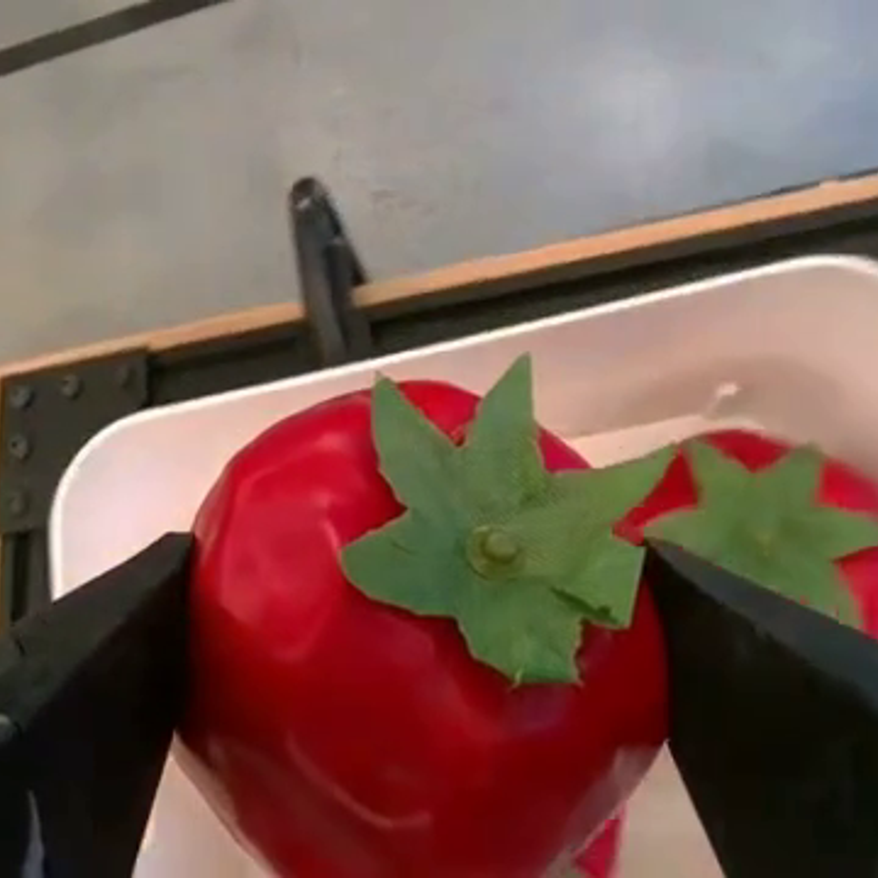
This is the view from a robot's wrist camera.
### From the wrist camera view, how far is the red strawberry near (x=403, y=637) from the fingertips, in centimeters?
Around 2.5 centimeters, I'd say.

